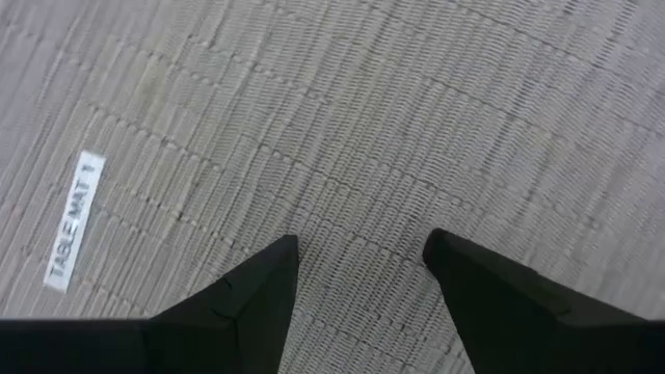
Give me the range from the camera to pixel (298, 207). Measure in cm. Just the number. 10.8
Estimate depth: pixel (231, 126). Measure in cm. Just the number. 10.7
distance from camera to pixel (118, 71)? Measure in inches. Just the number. 4.2
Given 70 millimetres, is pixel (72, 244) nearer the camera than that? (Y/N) N
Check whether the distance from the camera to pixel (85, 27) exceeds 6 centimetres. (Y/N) Y
